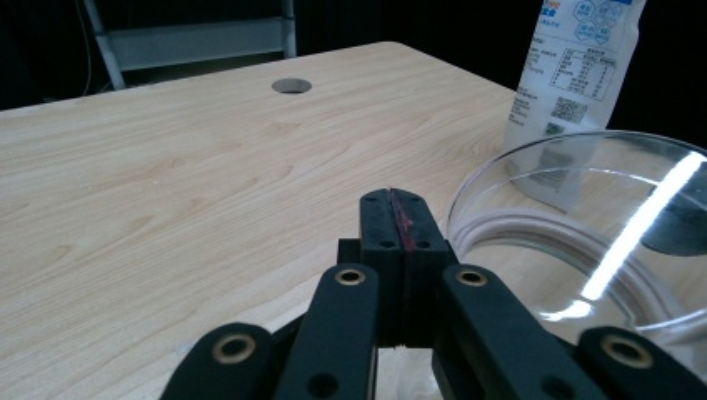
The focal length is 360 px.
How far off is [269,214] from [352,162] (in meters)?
0.10

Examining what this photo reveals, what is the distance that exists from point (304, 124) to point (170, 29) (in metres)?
1.34

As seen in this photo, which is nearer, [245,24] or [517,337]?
[517,337]

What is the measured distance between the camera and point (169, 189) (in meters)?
0.28

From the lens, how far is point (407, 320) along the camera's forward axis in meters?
0.08

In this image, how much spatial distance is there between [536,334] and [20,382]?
229mm

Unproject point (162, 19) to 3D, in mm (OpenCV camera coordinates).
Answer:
(-748, -709, 1403)

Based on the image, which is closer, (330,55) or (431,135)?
(431,135)

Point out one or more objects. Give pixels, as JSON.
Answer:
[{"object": "cup", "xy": [584, 217]}]

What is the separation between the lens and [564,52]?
259 millimetres

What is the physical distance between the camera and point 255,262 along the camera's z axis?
9.26 inches

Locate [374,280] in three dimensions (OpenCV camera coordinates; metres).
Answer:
(0.004, 0.016, 0.070)

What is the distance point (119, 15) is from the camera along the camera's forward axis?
1.33 meters

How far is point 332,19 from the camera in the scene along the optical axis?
5.783 feet

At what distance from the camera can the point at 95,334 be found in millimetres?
192

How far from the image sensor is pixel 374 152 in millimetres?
345

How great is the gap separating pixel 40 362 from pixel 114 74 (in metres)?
1.50

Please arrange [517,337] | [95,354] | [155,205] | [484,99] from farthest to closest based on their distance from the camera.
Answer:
[484,99] > [155,205] > [95,354] > [517,337]
